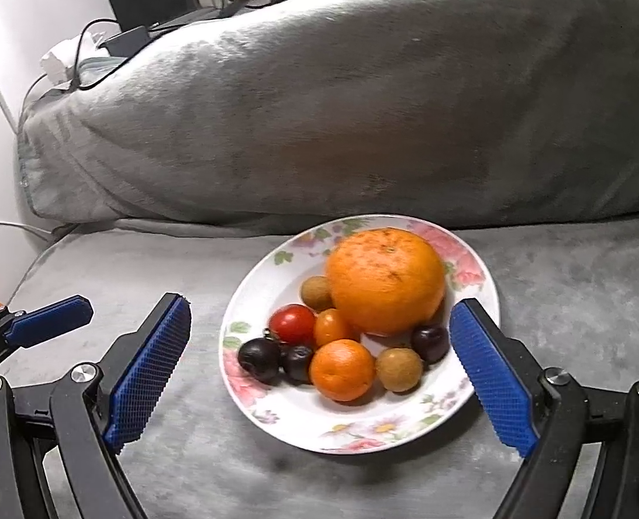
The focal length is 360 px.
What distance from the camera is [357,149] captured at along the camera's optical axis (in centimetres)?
25.2

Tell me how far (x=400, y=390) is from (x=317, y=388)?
0.048 m

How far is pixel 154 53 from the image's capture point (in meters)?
0.253

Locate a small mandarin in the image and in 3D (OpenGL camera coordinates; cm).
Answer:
[342, 370], at (1.3, -6.2, -19.5)

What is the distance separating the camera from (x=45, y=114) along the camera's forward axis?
35.6cm

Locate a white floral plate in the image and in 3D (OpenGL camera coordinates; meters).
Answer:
(482, 284), at (0.101, -0.018, -0.209)

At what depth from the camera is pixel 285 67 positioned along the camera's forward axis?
0.218 metres

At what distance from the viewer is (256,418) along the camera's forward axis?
190 mm

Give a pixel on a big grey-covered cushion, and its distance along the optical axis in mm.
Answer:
(373, 91), 215 mm

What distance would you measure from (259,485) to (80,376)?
16.1 cm

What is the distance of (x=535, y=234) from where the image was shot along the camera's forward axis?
0.817 ft

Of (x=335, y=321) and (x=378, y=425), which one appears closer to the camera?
(x=378, y=425)

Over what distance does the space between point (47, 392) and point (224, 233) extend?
1.033 ft

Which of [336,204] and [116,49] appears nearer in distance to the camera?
[336,204]

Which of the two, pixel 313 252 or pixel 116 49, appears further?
pixel 116 49

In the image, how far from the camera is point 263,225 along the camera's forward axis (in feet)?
1.172

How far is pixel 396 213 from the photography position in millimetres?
288

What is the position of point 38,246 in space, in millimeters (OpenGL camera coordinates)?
(-474, 1, -476)

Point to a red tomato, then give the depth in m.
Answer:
(293,323), 0.235 m

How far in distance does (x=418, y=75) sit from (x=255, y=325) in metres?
0.203

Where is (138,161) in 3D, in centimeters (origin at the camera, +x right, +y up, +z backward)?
(-18.4, 9.4, -32.3)
